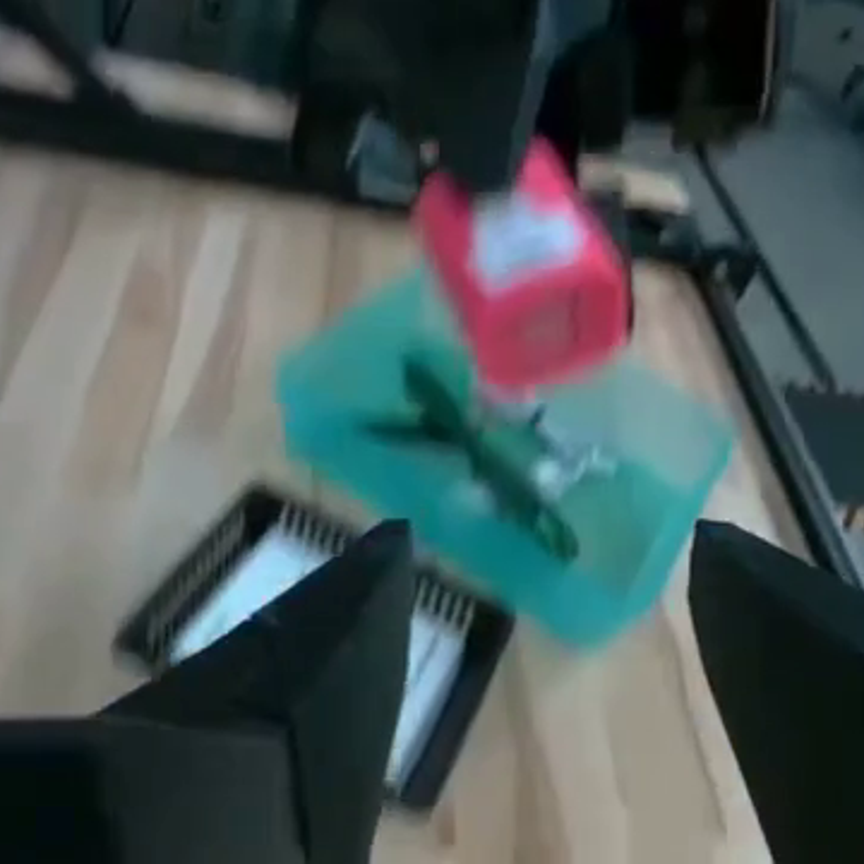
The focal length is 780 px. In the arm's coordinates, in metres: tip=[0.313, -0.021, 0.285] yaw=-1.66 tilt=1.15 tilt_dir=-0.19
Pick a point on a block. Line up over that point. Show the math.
Block: pixel (522, 253)
Where the gripper would land: below the image
Gap right in the image ≈ -0.007 m
Gap up in the image ≈ 0.064 m
Image right, in the arm's axes = (cos(yaw), sin(yaw)) = (cos(-1.66), sin(-1.66)) = (-0.089, -0.996)
Image up, in the arm's axes = (-sin(yaw), cos(yaw)) = (0.996, -0.089)
Move = gap right × image right + gap up × image up = -0.007 × (-0.089, -0.996) + 0.064 × (0.996, -0.089) = (0.064, 0.001) m
Target = tip + move = (0.313, -0.021) + (0.064, 0.001) = (0.377, -0.020) m
Distance to move = √(0.064² + 0.001²) = 0.064 m
Lined up already (within 0.02 m)? 0.064 ≥ 0.02, so no
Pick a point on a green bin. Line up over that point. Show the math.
Green bin: pixel (498, 490)
Where the gripper would land: below the image
Gap right in the image ≈ 0.057 m
Gap up in the image ≈ 0.255 m
Image right, in the arm's axes = (cos(yaw), sin(yaw)) = (cos(-1.66), sin(-1.66)) = (-0.089, -0.996)
Image up, in the arm's axes = (-sin(yaw), cos(yaw)) = (0.996, -0.089)
Move = gap right × image right + gap up × image up = 0.057 × (-0.089, -0.996) + 0.255 × (0.996, -0.089) = (0.249, -0.079) m
Target = tip + move = (0.313, -0.021) + (0.249, -0.079) = (0.562, -0.100) m
Distance to move = √(0.249² + (-0.079)²) = 0.261 m
Lined up already (within 0.02 m)? 0.261 ≥ 0.02, so no
